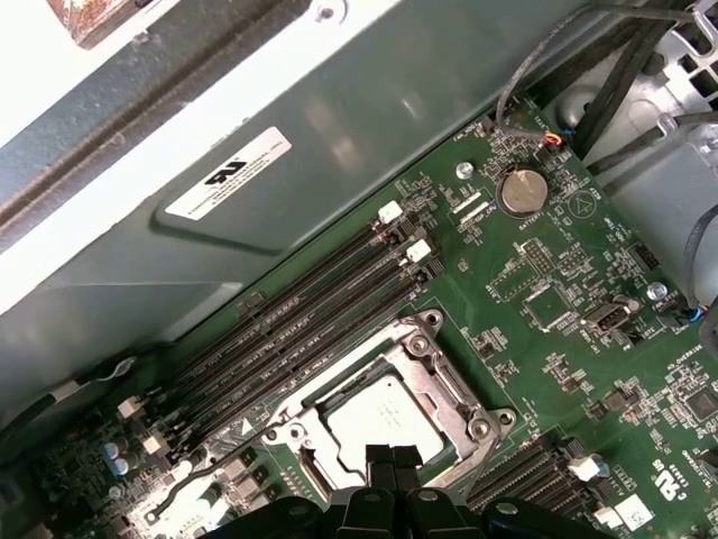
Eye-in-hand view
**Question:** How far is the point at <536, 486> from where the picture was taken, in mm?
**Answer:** Somewhere near 195 millimeters.

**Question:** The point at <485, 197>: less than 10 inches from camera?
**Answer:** yes

